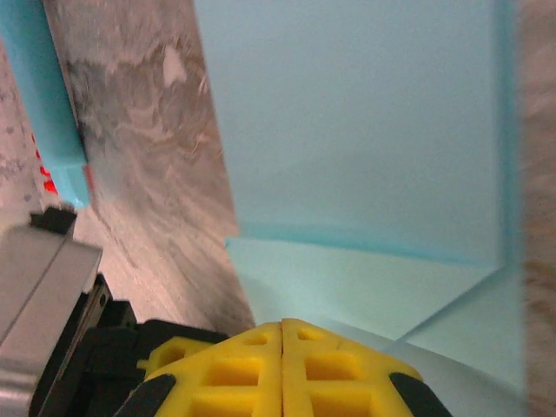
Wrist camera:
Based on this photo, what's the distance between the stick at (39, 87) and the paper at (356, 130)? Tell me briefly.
Straight line: 27.8 cm.
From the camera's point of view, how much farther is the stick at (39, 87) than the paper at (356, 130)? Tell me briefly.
Something like 16.9 cm.
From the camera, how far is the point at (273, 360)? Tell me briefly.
Close to 7.0 cm.
